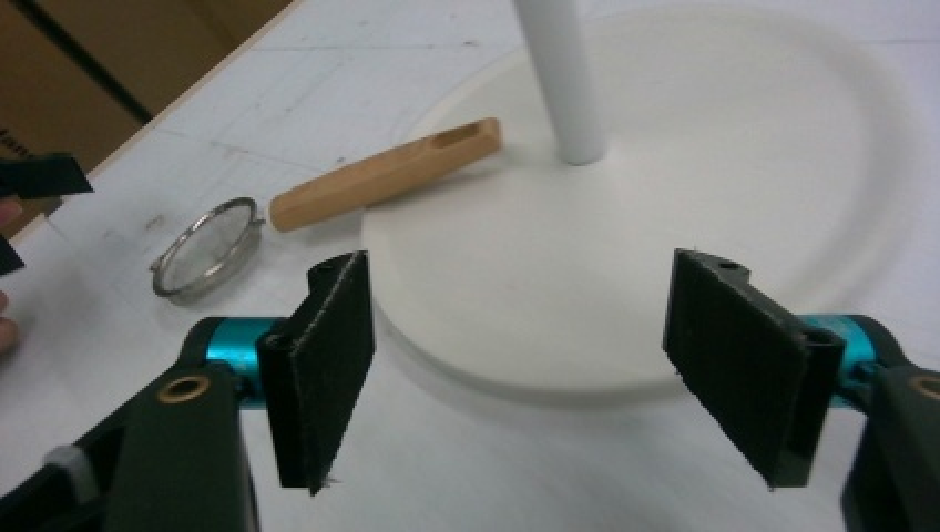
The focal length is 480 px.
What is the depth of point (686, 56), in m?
0.203
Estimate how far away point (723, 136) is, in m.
0.169
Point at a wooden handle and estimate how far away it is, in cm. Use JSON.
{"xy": [406, 167], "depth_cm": 20.5}
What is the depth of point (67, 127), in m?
1.407
